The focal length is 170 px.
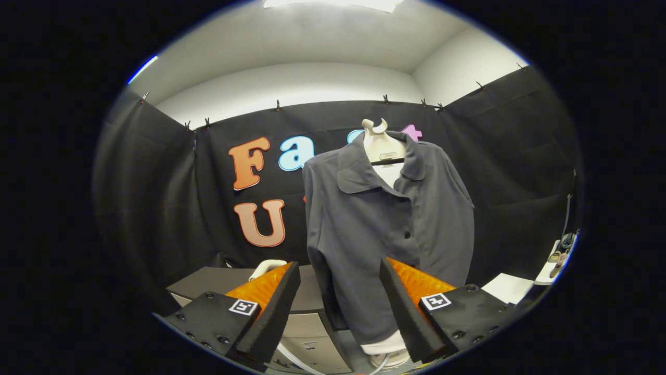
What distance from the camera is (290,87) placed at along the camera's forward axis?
1.24 meters

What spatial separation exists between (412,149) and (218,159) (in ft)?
3.88

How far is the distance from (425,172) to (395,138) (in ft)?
0.46

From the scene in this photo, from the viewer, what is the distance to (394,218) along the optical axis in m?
0.37

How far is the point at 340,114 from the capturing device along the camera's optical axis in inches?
43.18

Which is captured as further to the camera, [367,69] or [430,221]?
[367,69]

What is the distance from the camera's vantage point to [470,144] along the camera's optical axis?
1.04 meters

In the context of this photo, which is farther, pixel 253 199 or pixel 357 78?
pixel 357 78

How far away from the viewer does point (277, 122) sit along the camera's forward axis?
1.05 m

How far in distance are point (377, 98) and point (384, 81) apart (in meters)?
0.42

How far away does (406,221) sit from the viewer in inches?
14.75

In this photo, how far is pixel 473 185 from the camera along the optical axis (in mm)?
1052

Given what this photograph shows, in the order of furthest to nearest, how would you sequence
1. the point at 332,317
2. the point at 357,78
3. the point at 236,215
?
the point at 357,78, the point at 236,215, the point at 332,317

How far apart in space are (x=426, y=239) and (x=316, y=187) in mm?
311

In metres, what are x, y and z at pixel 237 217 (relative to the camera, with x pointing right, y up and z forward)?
(-0.662, -0.177, 0.992)

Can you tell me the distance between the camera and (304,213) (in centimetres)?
102.9

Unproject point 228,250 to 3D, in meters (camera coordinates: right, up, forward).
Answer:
(-0.762, -0.452, 0.965)

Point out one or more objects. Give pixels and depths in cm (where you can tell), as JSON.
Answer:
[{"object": "white hose", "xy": [291, 357]}, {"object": "white hanger form", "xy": [382, 143]}, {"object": "garment steamer", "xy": [266, 267]}, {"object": "grey cabinet", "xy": [307, 344]}, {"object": "white sheet", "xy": [507, 287]}, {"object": "dark grey collared shirt", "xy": [385, 229], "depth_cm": 37.0}]
